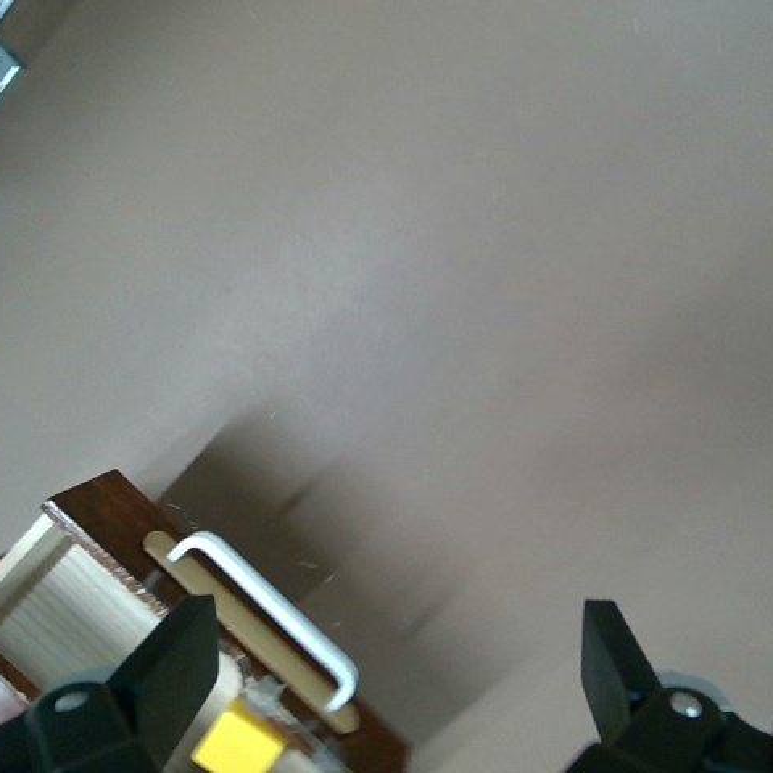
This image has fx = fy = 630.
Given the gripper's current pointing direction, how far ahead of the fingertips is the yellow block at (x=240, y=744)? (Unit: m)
0.259 m.
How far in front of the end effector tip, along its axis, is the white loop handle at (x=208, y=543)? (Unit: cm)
27.3 cm.
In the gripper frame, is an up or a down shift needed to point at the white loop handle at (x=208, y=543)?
Down.
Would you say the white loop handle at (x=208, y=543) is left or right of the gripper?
Left.
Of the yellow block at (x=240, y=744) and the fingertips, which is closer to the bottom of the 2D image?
The yellow block at (x=240, y=744).
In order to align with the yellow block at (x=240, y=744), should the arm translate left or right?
Left.
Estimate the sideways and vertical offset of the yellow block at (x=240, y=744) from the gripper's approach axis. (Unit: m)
0.136 m left; 0.229 m down.
